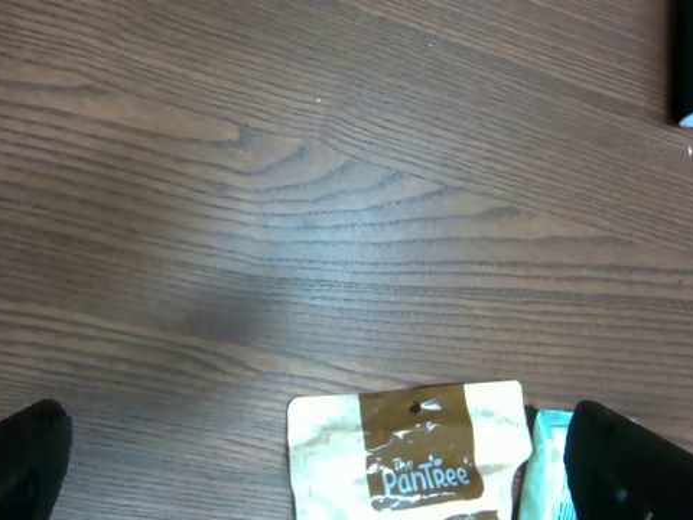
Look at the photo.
<question>Horizontal alignment with the teal plastic packet at (545, 493) requires moving which way, left or right?
A) right
B) left</question>
<answer>A</answer>
<question>What is the depth gap between the gripper fingertips and the teal plastic packet at (545, 493), along the approach direction only?
A) 12.9 cm
B) 23.3 cm</question>
<answer>A</answer>
<question>In the wrist cam view, is the teal plastic packet at (545, 493) up or down from where the gripper points, and by how much?
A) down by 18.8 cm
B) up by 18.8 cm</question>
<answer>A</answer>
